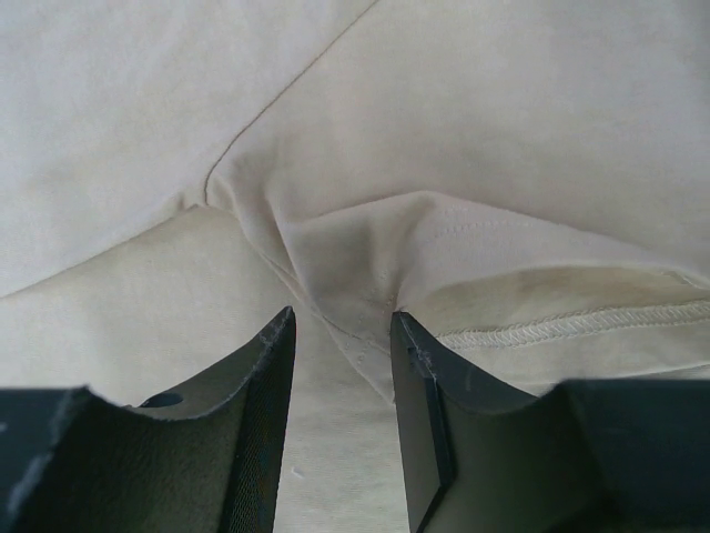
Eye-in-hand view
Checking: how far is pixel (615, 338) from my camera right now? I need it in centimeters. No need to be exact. 14 cm
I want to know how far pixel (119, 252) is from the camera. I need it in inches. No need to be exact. 7 in
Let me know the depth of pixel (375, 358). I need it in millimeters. 157 mm
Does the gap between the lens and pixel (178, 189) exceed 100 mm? yes
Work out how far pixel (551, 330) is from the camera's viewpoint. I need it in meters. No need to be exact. 0.14 m
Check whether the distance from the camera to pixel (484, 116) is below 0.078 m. no
